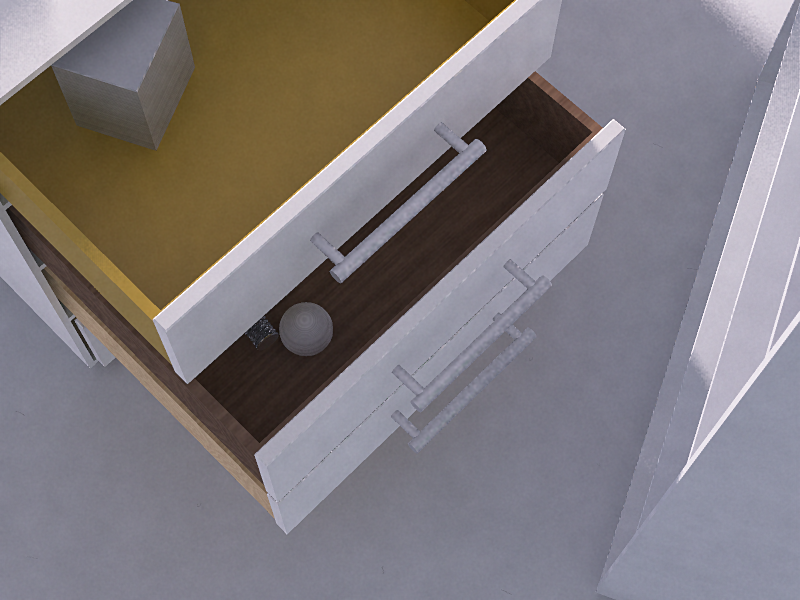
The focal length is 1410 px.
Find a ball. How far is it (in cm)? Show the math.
Pixel: (306, 329)
Edges: (279, 329), (332, 329)
Size in pixels = 332 - 279 = 53 px
Physical size: about 3.9 cm
Depth = focal length * physical size / size in pixels = 1410 * 3.9 / 53 = 103.8 cm
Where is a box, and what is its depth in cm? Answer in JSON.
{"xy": [129, 73], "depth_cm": 92.5}
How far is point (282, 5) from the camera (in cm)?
104.3
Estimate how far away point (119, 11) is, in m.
0.943
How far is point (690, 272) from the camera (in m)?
1.329
